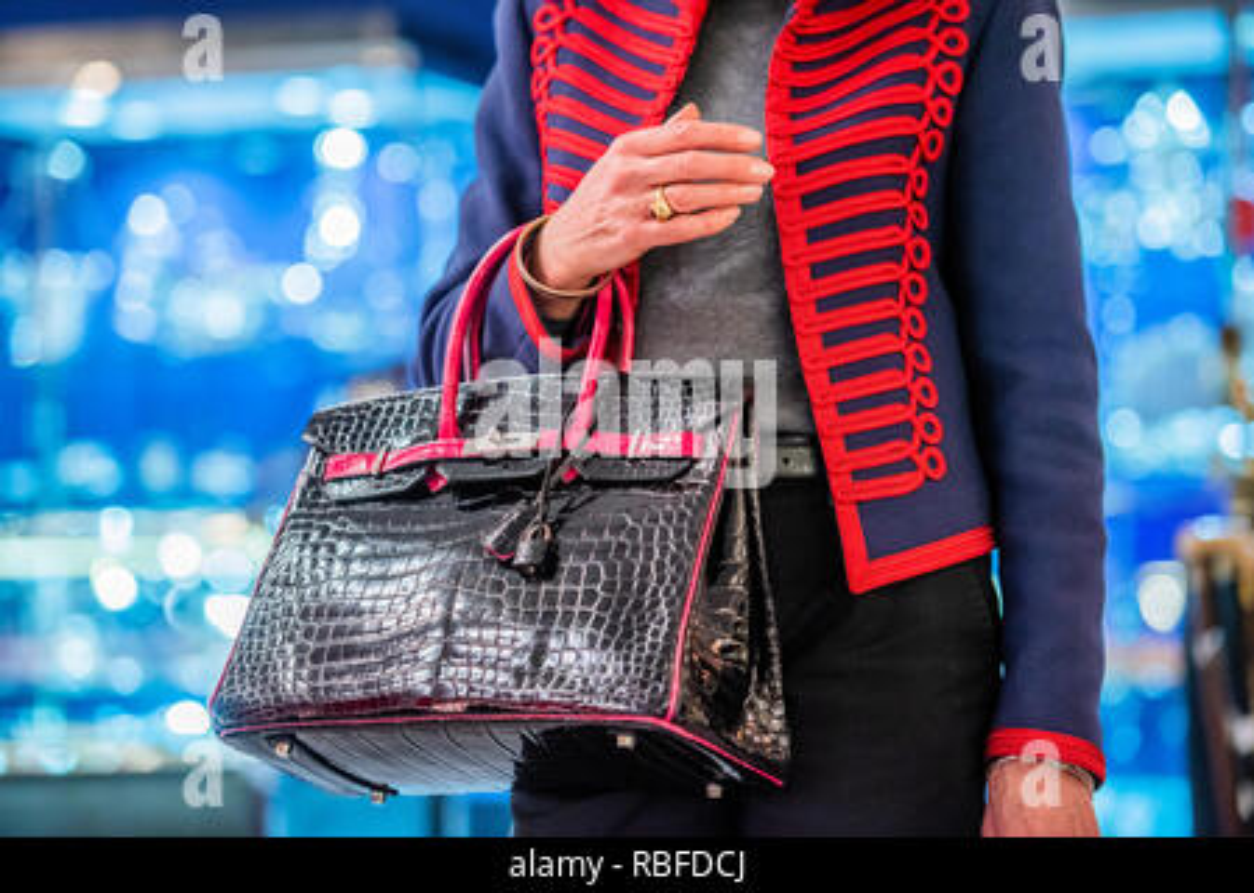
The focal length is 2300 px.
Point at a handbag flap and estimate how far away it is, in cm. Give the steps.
Pixel: (518, 436)
Edge pixels: (316, 447), (730, 408)
Span in pixels = sqrt((730 - 316)^2 + (447 - 408)^2) = 416 px
True span ≈ 30.4 cm
Depth = focal length * true span / span in pixels = 2300 * 30.4 / 416 = 168.1 cm
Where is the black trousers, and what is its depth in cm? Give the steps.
Pixel: (842, 707)
Edge pixels: (518, 835), (998, 618)
Span in pixels = sqrt((998 - 518)^2 + (835 - 618)^2) = 527 px
True span ≈ 40.4 cm
Depth = focal length * true span / span in pixels = 2300 * 40.4 / 527 = 176.3 cm
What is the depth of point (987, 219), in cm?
180.6
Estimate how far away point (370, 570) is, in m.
1.700
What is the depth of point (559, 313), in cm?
177.4
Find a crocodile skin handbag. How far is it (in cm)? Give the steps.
Pixel: (512, 587)
Edge pixels: (233, 648), (758, 537)
Span in pixels = sqrt((758 - 233)^2 + (648 - 537)^2) = 537 px
True span ≈ 38.7 cm
Depth = focal length * true span / span in pixels = 2300 * 38.7 / 537 = 165.8 cm
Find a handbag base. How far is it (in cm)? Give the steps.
Pixel: (492, 752)
Edge pixels: (230, 740), (777, 779)
Span in pixels = sqrt((777 - 230)^2 + (779 - 740)^2) = 548 px
True span ≈ 40.0 cm
Depth = focal length * true span / span in pixels = 2300 * 40.0 / 548 = 167.9 cm
